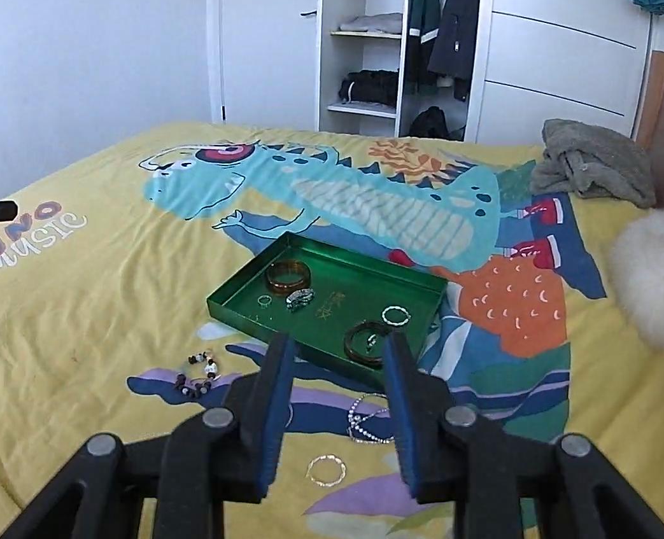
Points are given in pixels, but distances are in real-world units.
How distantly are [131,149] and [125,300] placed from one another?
89.7cm

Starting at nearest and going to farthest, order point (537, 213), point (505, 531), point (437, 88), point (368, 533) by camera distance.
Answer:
1. point (505, 531)
2. point (368, 533)
3. point (537, 213)
4. point (437, 88)

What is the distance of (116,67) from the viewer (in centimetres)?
181.5

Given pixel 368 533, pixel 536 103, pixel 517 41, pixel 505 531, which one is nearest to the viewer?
pixel 505 531

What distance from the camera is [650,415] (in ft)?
0.879

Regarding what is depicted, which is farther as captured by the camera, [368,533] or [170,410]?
[170,410]

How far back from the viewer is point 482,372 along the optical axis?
46.2 centimetres

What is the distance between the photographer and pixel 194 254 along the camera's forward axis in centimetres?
69.5

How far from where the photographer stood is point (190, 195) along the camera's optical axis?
2.934 feet

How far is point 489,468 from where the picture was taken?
63 mm

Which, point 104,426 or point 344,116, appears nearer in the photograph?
point 104,426

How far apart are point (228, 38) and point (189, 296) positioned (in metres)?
2.435

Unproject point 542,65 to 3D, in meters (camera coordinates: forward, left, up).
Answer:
(1.245, -0.847, 0.805)

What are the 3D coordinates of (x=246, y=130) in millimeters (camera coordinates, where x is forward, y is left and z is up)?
(1403, 331, 526)

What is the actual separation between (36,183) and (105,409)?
1000 millimetres

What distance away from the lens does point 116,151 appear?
121.7 centimetres

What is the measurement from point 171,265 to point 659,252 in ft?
2.543

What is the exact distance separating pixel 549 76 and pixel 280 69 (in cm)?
169.9

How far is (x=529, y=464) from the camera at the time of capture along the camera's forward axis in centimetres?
6.4

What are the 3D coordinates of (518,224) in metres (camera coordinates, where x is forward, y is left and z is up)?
(0.762, -0.397, 0.090)

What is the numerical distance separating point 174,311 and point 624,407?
604mm

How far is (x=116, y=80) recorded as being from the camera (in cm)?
186.0

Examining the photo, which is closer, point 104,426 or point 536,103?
point 104,426
